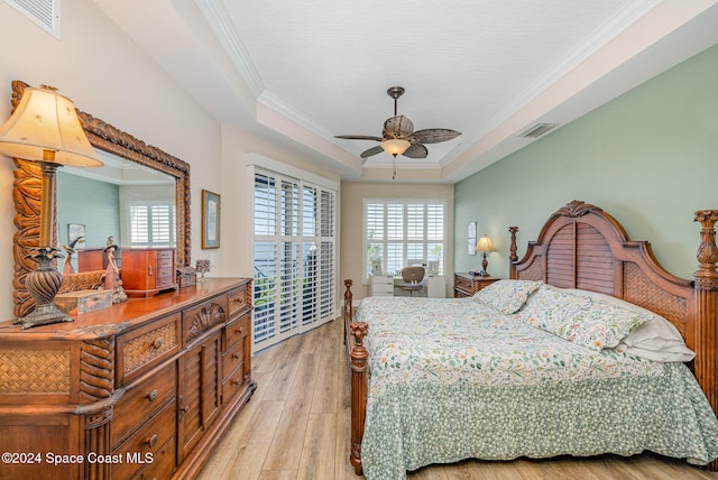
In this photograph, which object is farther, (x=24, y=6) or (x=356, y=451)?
(x=356, y=451)

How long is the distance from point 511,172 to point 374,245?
2907 mm

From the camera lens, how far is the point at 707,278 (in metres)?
1.74

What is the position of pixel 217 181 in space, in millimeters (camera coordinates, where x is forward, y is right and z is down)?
(3191, -1480, -614)

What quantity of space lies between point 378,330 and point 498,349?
2.74ft

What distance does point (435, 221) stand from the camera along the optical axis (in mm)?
6227

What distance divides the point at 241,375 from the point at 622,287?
3.06 m

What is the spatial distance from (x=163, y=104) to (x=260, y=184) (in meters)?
1.44

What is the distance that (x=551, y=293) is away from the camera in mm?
2605

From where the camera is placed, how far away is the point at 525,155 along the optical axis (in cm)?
374

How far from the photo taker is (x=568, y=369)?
5.99 ft

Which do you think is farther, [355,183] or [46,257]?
[355,183]

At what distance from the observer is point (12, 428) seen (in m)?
1.02

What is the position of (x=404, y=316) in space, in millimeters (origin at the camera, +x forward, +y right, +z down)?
(2721, 404, 683)

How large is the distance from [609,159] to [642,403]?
186cm

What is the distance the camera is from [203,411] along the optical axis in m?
1.86

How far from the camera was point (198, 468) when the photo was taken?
167 cm

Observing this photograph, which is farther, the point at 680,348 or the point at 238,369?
the point at 238,369

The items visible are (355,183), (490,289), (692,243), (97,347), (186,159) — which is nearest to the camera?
(97,347)

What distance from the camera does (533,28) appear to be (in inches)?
84.5

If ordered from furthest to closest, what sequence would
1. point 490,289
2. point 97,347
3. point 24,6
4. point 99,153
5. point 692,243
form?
point 490,289 > point 692,243 > point 99,153 > point 24,6 > point 97,347

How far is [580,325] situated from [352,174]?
13.2 feet

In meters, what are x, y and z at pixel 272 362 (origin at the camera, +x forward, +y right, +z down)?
(3.32, -0.94, 1.33)
